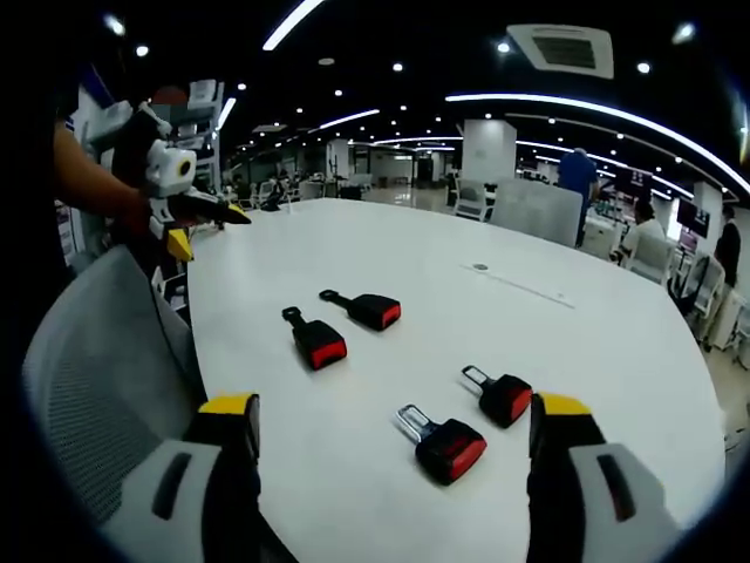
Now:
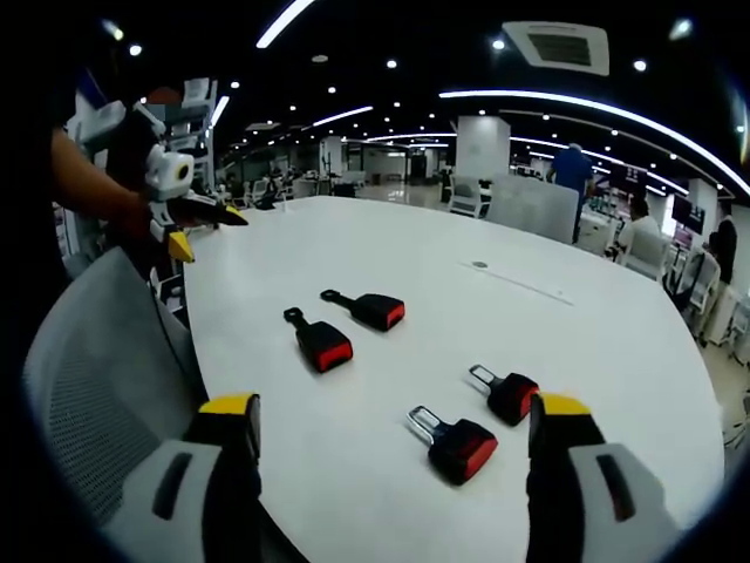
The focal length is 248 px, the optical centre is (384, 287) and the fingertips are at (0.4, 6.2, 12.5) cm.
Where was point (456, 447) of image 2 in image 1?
[442, 447]
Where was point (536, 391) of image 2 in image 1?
[530, 392]
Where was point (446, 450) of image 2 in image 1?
[432, 450]
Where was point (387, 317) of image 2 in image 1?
[382, 317]
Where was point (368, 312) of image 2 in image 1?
[365, 312]
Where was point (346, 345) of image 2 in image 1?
[340, 343]
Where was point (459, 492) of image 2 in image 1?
[446, 492]
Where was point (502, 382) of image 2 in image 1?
[494, 384]
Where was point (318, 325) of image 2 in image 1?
[314, 324]
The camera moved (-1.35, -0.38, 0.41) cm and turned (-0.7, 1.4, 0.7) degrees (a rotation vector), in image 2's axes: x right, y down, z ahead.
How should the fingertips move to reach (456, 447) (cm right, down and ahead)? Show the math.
Match in image 1: (442, 447)
Lens distortion: too large to triangulate
Depth ≈ 16.1 cm
Right of the camera ≈ 5.7 cm
Down from the camera ≈ 12.7 cm
From the fingertips = (right, down, depth) - fingertips = (5.7, 12.7, 16.1) - (0.4, 6.2, 12.5) = (5.3, 6.5, 3.6) cm
Would closing now pinch that exact spot? no
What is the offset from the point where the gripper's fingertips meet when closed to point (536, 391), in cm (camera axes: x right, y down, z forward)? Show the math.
Match in image 1: (530, 392)
Lens distortion: too large to triangulate
Depth ≈ 20.7 cm
Right of the camera ≈ 15.9 cm
Down from the camera ≈ 10.9 cm
From the fingertips = (right, down, depth) - fingertips = (15.9, 10.9, 20.7) - (0.4, 6.2, 12.5) = (15.5, 4.7, 8.2) cm
Would closing now pinch that exact spot? no
